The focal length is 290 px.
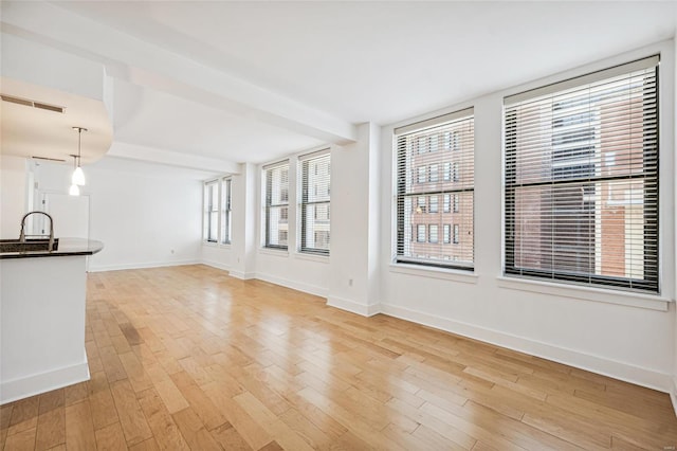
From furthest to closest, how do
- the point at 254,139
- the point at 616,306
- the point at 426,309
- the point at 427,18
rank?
the point at 254,139, the point at 426,309, the point at 616,306, the point at 427,18

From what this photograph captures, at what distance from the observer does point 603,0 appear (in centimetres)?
186

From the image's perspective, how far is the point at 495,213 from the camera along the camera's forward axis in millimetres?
3146

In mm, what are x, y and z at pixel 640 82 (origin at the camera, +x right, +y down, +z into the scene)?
(2531, -1201, 2428)

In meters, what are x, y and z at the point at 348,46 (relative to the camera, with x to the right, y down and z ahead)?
(0.08, -1.44, 2.33)

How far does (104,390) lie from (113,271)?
260 inches

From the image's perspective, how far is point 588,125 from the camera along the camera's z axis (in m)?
2.64

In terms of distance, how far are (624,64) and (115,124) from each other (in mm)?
5838

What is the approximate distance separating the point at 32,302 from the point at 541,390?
154 inches

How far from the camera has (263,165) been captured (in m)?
6.69

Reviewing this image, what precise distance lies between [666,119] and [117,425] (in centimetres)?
446

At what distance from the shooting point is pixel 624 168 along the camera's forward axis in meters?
2.47

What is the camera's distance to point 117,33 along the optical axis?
2168mm

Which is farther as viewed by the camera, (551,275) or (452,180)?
(452,180)

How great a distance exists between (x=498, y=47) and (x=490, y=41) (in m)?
0.12

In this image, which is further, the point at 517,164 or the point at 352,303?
the point at 352,303

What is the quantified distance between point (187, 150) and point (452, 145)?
4.86 m

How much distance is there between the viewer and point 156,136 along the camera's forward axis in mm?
4723

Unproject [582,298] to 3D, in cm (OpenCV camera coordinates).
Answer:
(219, 65, 260)

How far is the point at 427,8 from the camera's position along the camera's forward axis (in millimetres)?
1926

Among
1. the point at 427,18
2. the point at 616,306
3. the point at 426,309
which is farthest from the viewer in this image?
the point at 426,309

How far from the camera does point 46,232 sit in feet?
20.8

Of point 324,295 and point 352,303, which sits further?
point 324,295
